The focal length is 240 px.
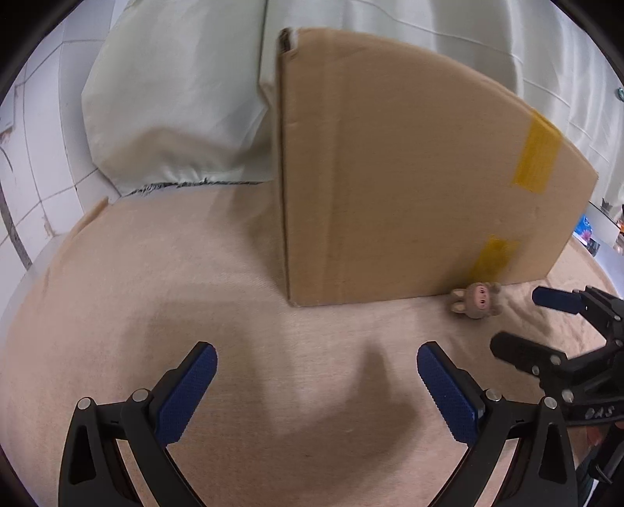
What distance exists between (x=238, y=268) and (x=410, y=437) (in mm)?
175

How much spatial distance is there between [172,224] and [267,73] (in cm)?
22.8

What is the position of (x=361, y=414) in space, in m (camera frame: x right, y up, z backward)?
(0.024, -0.078, -0.114)

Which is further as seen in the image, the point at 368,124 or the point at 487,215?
the point at 487,215

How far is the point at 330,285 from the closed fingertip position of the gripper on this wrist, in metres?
0.037

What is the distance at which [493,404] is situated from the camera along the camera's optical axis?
57 mm

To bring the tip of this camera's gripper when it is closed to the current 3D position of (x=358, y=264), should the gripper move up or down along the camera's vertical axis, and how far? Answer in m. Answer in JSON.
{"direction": "up", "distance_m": 0.040}

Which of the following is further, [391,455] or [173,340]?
[173,340]

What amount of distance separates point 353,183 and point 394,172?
2.2 centimetres

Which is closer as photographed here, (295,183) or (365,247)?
(295,183)

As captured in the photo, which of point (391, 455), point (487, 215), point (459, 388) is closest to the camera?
point (459, 388)

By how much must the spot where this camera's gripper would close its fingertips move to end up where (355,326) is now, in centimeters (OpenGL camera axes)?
(2.6, -0.1, -2.8)

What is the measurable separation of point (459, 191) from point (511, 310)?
0.486ft

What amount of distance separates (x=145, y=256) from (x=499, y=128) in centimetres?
30.1

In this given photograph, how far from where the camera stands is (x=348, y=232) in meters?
0.128

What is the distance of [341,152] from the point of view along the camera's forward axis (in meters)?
0.098

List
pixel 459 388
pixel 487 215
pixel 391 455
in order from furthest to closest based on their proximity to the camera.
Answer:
pixel 487 215, pixel 391 455, pixel 459 388

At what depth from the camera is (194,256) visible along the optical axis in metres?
0.200

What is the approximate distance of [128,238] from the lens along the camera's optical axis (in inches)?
8.51

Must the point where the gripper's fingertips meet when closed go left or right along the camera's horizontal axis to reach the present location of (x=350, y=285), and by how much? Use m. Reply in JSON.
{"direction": "right", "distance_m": 0.022}

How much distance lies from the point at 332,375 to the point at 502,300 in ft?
0.600

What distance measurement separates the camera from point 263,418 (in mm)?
110

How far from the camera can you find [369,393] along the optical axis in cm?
12.4

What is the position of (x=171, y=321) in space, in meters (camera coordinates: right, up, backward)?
(-0.106, -0.035, -0.148)

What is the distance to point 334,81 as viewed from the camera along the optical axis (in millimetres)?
75

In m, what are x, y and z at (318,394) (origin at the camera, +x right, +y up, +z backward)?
(0.001, -0.068, -0.123)

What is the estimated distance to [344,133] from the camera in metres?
0.092
